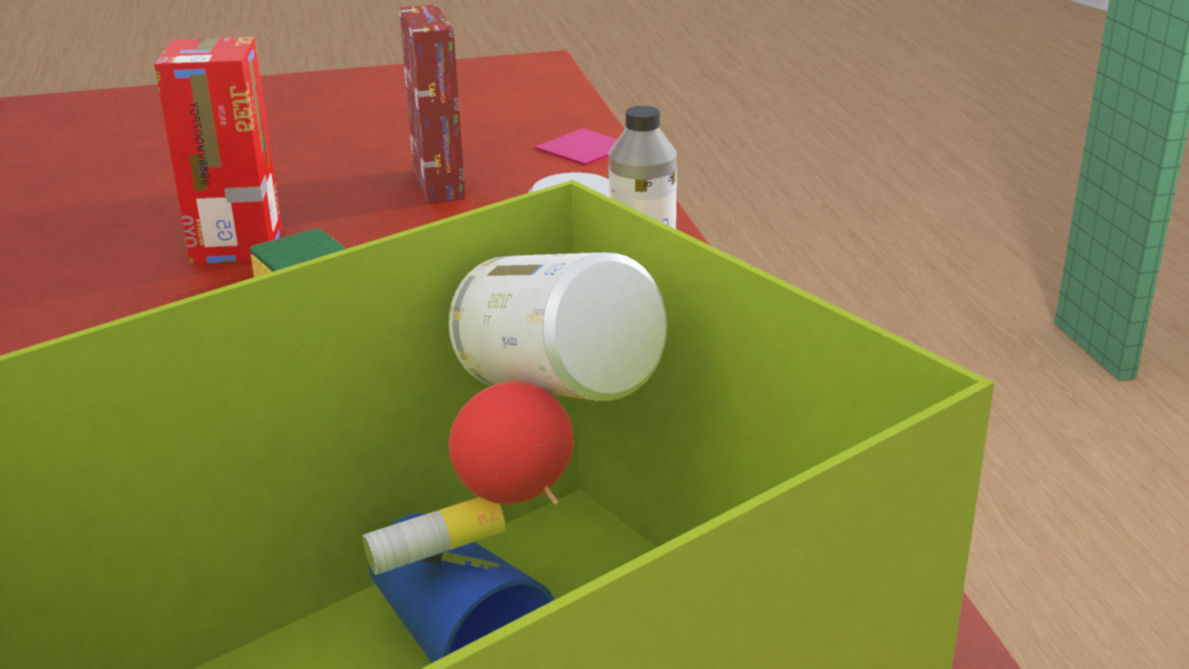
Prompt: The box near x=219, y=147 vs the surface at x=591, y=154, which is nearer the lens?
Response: the box near x=219, y=147

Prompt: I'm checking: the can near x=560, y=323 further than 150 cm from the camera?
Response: nope

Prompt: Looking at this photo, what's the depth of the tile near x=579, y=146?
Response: 143 cm

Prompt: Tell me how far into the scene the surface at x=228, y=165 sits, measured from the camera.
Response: 115 cm

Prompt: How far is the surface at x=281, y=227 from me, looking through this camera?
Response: 126 cm

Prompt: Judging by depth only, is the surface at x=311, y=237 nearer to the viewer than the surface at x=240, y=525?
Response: nope

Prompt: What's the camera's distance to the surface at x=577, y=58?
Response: 413 cm

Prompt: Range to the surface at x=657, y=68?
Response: 402 cm

